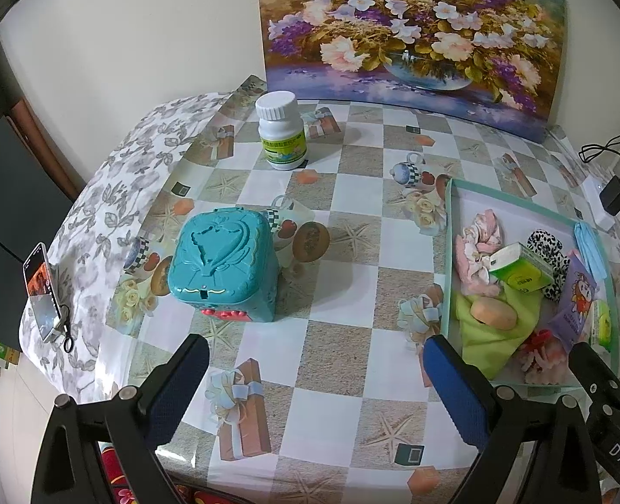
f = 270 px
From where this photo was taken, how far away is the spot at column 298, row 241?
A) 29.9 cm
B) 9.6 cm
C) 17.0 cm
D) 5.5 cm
A

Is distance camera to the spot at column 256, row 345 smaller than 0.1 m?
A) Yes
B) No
B

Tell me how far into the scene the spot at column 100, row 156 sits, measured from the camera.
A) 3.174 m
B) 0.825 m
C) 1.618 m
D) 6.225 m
B

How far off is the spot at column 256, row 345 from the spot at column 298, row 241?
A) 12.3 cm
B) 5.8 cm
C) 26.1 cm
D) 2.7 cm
A

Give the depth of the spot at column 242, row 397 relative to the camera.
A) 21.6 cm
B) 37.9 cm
A

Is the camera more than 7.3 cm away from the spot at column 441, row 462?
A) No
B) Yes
B

